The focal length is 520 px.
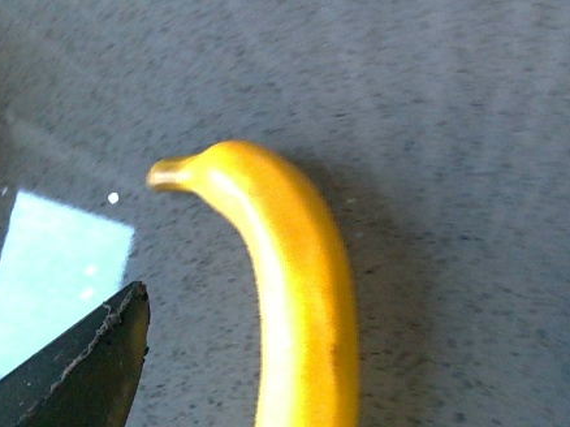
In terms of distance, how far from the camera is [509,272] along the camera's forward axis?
0.21 m

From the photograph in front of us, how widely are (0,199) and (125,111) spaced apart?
3.39 inches

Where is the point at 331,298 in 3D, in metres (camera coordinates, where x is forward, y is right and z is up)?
(0.196, 0.017, -0.032)

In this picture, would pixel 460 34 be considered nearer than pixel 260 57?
Yes

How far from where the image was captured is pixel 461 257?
0.22 m

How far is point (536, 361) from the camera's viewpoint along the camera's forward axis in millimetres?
201

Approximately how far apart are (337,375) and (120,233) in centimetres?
13.9

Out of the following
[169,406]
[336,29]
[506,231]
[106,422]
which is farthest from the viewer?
[336,29]

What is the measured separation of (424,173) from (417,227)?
0.03 metres

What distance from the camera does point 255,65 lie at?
27.1 cm

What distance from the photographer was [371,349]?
222 mm

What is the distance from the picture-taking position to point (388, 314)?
8.78 inches

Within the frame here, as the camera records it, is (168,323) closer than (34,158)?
Yes

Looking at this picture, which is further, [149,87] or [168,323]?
[149,87]

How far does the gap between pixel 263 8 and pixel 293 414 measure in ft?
0.68

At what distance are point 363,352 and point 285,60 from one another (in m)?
0.15

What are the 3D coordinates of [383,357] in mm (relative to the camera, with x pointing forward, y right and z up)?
(220, 42, -61)

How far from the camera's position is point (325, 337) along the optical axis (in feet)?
0.63

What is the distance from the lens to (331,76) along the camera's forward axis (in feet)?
0.84

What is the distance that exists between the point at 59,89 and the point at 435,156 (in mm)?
217

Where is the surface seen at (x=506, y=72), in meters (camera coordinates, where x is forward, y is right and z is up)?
(0.232, 0.104, 0.066)

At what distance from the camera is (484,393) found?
20.4cm

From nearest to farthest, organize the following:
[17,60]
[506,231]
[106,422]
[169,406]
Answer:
[106,422]
[506,231]
[169,406]
[17,60]
